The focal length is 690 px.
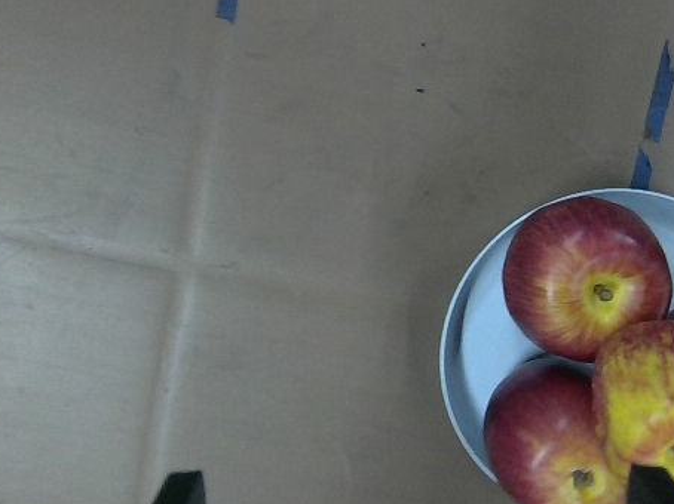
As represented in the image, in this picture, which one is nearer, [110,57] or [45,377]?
[110,57]

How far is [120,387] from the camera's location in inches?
15.25

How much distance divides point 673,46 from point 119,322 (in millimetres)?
329

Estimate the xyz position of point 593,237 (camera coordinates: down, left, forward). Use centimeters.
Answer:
(-0.6, -11.3, 30.1)

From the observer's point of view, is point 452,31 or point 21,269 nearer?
point 452,31

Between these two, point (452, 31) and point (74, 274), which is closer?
point (452, 31)

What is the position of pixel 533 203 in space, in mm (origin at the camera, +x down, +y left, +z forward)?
(-26, -105, 365)

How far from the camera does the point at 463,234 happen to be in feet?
1.21

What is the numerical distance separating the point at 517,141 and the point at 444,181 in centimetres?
4.4

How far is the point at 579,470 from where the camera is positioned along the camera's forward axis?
31.4 centimetres

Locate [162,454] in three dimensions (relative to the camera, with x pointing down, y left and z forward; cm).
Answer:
(11.4, 9.8, 39.2)

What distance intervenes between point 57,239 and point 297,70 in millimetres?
158

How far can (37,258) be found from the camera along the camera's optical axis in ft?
1.24

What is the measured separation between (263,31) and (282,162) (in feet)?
0.22

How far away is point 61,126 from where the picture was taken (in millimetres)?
367

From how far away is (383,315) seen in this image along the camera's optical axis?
0.38m

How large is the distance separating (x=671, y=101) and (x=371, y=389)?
0.729 feet

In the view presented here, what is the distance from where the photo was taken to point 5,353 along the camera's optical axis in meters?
0.39

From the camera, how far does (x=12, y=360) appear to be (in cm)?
38.7

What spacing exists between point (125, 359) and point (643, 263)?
0.889ft

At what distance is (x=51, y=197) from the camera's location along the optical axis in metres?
0.37
